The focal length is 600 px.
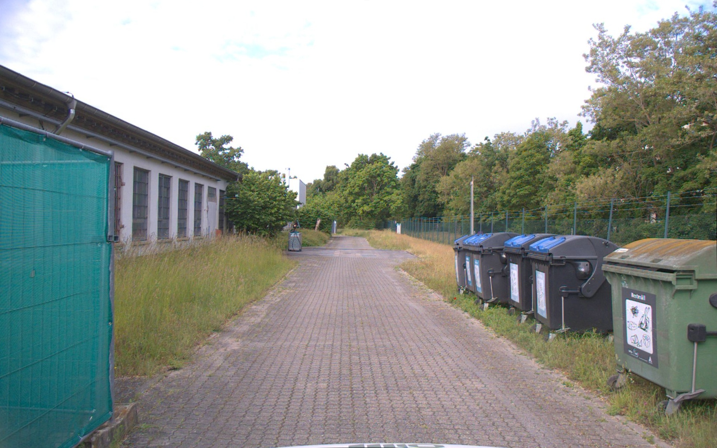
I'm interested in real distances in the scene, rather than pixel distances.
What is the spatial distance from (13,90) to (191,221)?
1433 centimetres

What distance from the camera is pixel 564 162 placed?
5538cm

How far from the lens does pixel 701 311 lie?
475 centimetres

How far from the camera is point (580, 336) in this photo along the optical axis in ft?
25.5

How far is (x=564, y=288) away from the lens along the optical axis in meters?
7.93

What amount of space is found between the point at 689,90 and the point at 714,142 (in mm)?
7663

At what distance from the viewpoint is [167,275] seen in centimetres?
961

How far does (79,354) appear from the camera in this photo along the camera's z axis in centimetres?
376

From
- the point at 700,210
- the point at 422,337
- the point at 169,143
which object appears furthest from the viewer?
the point at 700,210

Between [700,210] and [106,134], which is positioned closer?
[106,134]

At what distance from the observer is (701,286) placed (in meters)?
4.73

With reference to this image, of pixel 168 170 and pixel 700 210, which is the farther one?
pixel 700 210

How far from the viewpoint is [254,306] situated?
39.4ft

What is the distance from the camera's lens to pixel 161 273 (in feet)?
32.0

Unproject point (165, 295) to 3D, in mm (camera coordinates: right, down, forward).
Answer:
(-3005, 1077, 9102)

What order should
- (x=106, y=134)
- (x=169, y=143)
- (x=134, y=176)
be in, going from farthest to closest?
(x=169, y=143)
(x=134, y=176)
(x=106, y=134)

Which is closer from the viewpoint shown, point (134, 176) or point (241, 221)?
point (134, 176)

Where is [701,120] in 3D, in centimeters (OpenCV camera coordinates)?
(1924, -544, 3438)

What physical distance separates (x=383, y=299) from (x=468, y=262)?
2.21 metres

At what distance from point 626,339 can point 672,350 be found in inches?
30.3

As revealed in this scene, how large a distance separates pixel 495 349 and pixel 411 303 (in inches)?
192

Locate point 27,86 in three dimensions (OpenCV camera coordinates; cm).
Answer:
(-629, -238, 1126)

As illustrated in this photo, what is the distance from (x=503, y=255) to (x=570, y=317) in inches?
120
